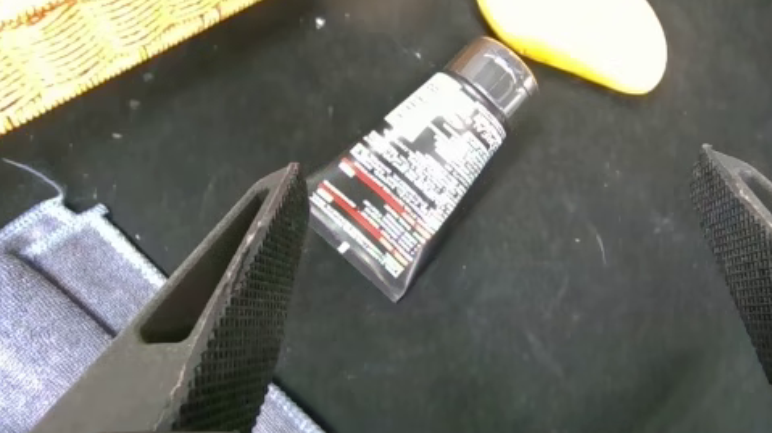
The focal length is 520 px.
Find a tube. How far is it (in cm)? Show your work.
Position in the image: (390, 190)
Endpoints: (344, 255), (498, 42)
Apparent size = sqrt((498 - 344)^2 + (255 - 42)^2) = 263 px
True size: about 13.0 cm
Depth = focal length * true size / apparent size = 520 * 13.0 / 263 = 25.7 cm
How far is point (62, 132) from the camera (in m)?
0.241
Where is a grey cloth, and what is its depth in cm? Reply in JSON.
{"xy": [53, 279], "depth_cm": 21.5}
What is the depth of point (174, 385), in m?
0.065
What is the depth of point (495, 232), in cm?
27.6
